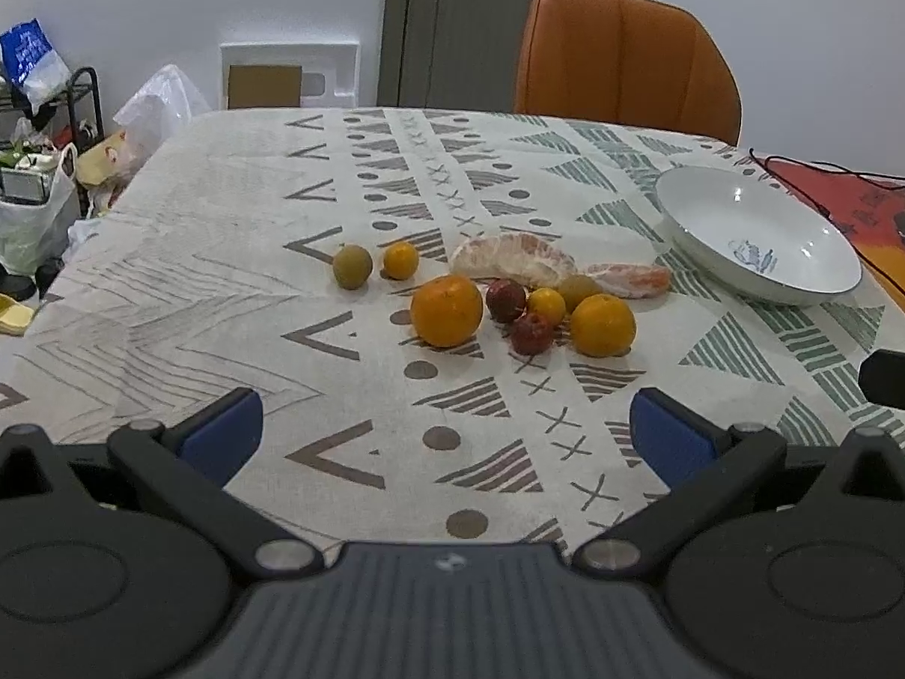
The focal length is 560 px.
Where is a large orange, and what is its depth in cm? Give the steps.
Position in the image: (445, 309)
Edges: (413, 323), (482, 300)
Size in pixels = √((482 − 413)² + (323 − 300)²) = 73 px
Actual size ≈ 4.1 cm
Depth = focal length × actual size ÷ size in pixels = 560 × 4.1 ÷ 73 = 31.5 cm
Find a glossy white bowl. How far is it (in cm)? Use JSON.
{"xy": [773, 248], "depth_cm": 45.8}
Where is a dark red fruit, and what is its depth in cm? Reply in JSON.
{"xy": [507, 296], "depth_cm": 33.1}
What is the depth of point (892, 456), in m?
0.07
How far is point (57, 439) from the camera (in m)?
0.21
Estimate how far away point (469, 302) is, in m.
0.31
